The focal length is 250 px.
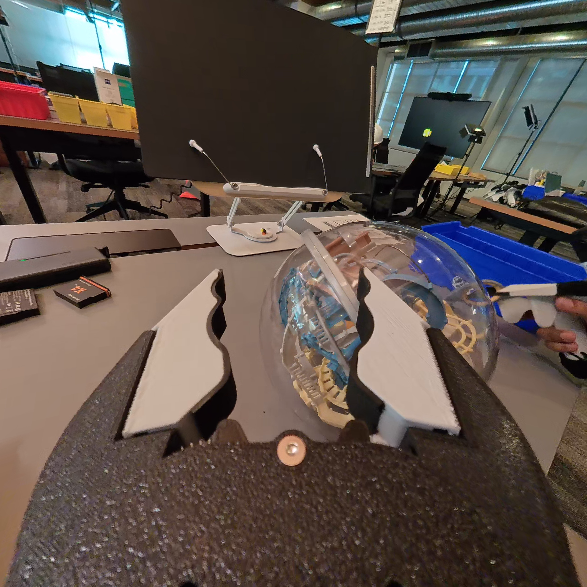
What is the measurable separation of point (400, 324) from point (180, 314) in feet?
0.276

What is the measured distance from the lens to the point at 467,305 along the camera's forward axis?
0.167 m

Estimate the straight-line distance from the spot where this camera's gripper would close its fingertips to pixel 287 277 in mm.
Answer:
33

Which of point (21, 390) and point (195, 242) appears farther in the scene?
point (195, 242)

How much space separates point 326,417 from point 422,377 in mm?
101

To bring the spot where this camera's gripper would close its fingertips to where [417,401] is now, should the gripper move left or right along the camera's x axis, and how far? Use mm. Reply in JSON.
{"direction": "right", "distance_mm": 33}

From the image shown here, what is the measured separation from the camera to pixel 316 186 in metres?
0.516

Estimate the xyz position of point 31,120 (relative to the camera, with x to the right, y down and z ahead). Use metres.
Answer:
(-1.145, -0.753, 1.074)

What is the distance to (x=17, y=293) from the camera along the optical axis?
1.031ft

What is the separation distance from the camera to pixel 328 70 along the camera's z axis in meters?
0.477

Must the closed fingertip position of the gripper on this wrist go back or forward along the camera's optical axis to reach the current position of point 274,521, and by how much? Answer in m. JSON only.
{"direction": "back", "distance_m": 0.110}

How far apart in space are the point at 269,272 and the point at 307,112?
0.317 meters

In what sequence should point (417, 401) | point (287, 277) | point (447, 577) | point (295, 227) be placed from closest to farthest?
point (447, 577) < point (417, 401) < point (287, 277) < point (295, 227)

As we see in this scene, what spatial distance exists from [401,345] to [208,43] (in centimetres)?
53.6

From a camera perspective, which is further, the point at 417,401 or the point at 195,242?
the point at 195,242

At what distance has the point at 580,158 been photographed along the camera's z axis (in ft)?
15.718

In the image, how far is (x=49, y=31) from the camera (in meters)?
4.058

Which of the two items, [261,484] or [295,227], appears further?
[295,227]

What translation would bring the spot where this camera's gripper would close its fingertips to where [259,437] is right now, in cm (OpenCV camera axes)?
(-3.2, 15.2, 8.3)

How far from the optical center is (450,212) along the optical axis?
4605 millimetres

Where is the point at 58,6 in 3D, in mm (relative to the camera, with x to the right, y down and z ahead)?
(-3876, -4733, 4058)

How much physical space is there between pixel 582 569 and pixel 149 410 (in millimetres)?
414

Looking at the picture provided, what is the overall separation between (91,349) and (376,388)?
333mm

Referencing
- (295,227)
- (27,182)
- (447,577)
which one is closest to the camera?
(447,577)

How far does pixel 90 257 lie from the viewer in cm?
38.9

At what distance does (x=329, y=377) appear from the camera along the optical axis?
0.153 metres

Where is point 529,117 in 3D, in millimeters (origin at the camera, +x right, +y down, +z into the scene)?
(3505, -2603, 3650)
